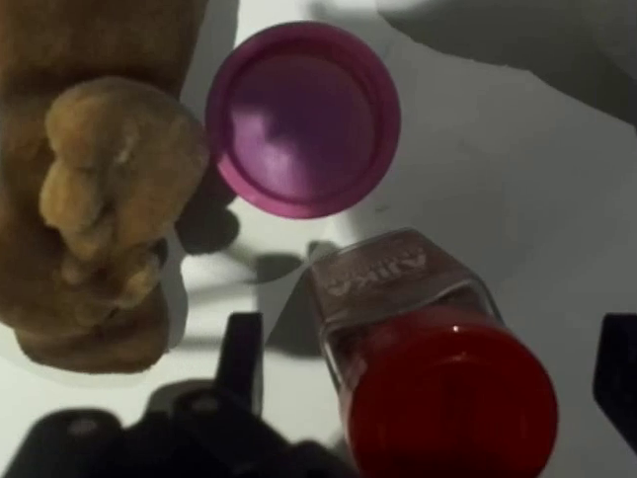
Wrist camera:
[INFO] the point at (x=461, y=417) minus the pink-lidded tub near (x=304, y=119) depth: -47 mm
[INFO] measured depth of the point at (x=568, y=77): 246 mm
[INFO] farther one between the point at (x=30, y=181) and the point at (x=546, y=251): the point at (x=546, y=251)
